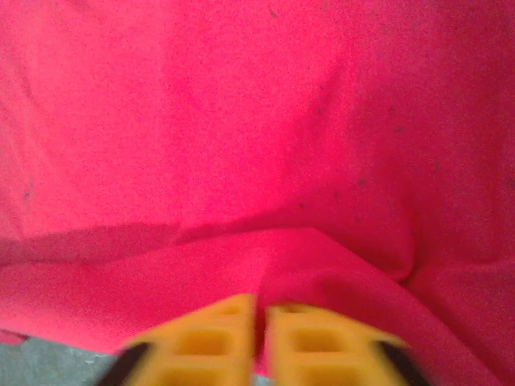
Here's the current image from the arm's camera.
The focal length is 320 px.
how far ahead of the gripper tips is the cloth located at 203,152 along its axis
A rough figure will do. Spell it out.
Ten centimetres.
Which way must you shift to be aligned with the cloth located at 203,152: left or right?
Left.
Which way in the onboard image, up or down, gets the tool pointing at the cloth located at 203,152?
Up.
